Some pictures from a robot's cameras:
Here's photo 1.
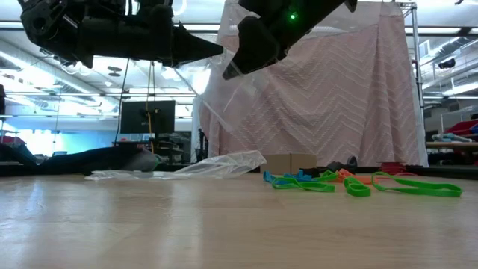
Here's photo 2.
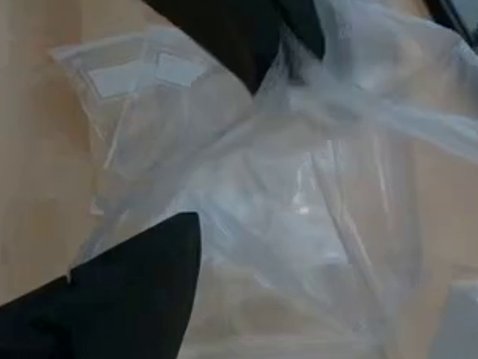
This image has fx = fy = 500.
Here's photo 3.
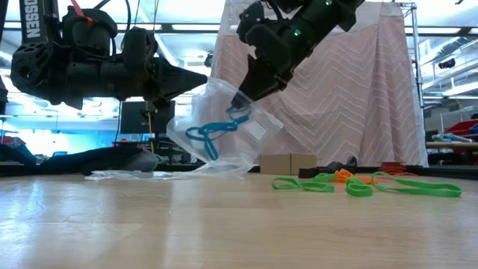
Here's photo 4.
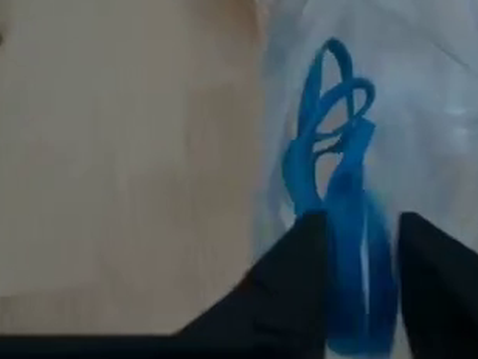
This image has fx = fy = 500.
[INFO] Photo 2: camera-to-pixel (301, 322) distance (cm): 28.9
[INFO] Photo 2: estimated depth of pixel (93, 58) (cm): 34.1
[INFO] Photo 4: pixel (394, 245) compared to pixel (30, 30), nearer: pixel (394, 245)
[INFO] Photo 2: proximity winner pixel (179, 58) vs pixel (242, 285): pixel (242, 285)
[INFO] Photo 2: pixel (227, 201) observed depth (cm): 30.9
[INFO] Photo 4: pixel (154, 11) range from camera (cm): 28.0
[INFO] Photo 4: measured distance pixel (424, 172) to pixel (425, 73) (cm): 5.8
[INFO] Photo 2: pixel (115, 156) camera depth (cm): 30.9
